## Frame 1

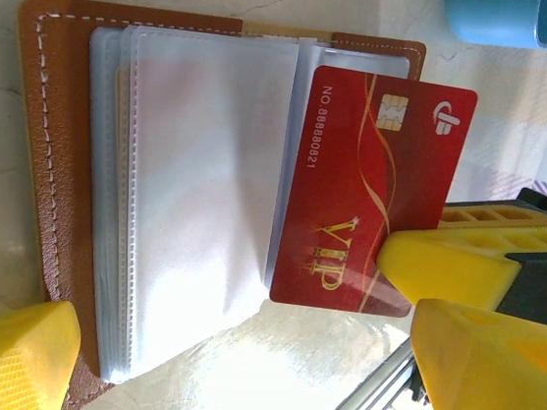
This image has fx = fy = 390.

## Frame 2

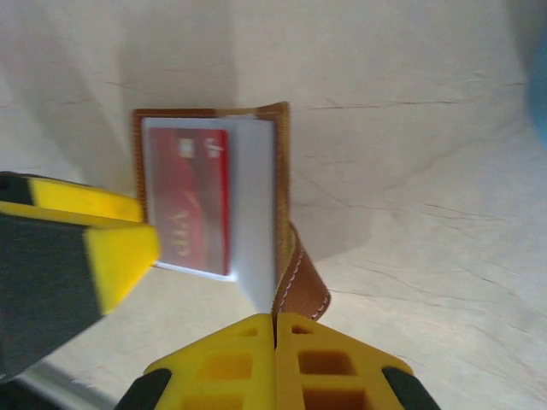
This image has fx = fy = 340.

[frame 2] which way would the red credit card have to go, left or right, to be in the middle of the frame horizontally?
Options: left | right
right
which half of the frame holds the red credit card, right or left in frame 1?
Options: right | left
right
